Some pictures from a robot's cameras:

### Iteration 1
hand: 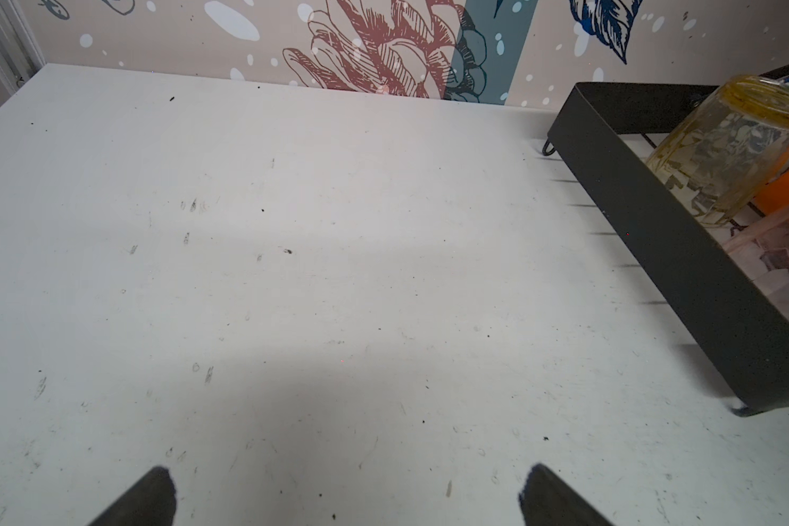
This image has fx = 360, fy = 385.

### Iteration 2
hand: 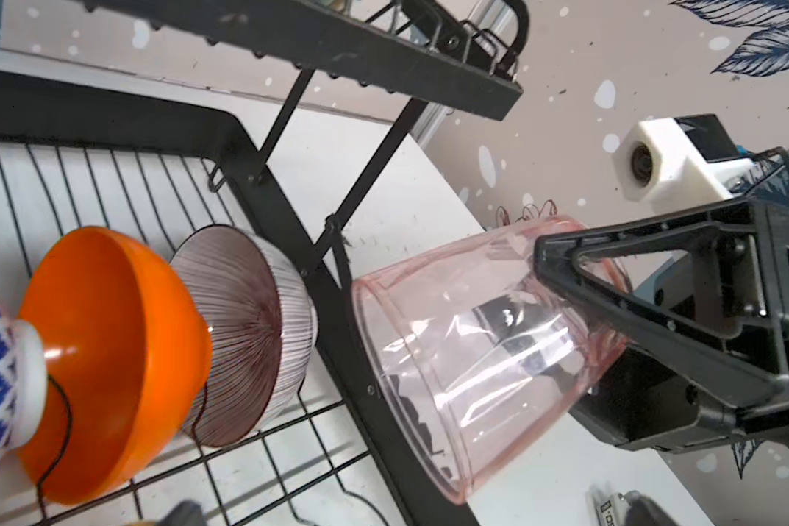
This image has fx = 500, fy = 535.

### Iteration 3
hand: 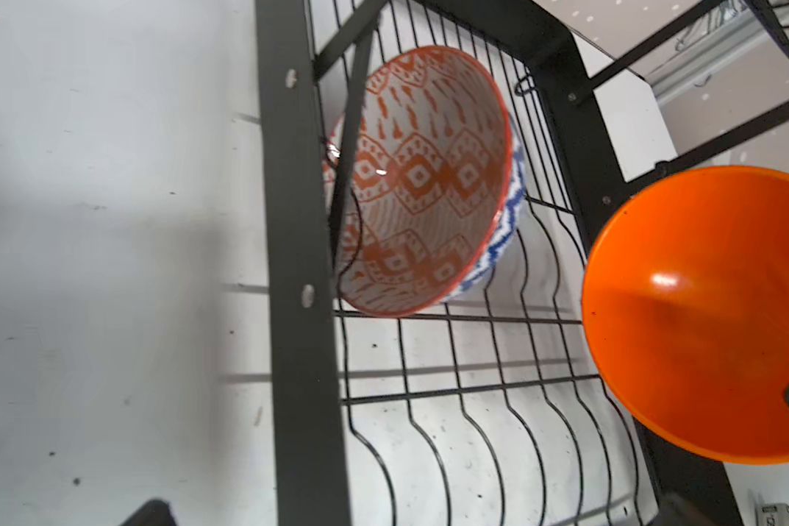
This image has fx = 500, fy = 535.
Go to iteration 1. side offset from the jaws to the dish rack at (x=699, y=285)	0.261 m to the right
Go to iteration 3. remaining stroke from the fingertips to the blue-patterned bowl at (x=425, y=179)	0.196 m
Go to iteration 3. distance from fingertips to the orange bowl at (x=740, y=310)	0.198 m
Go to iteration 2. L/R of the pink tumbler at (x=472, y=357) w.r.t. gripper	Right
